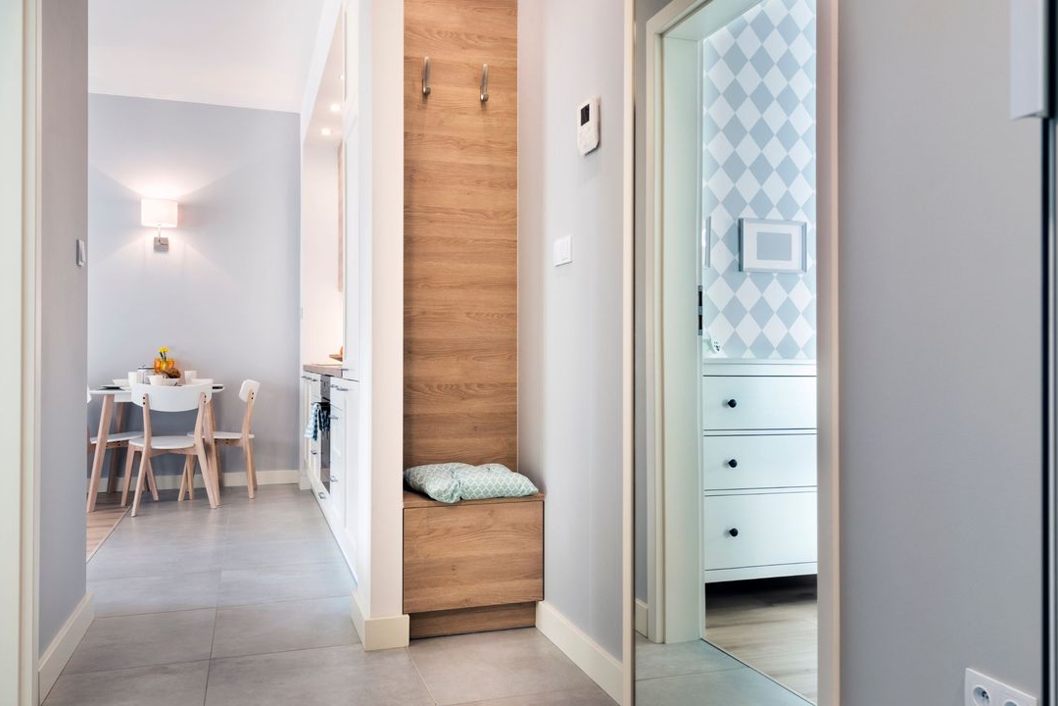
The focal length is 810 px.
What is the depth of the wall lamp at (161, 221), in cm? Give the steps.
Edge pixels: (159, 198), (159, 252)
Physical size ≈ 38.6 cm
Apparent size = 252 − 198 = 54 px
Depth = focal length × physical size / apparent size = 810 × 38.6 / 54 = 579.0 cm
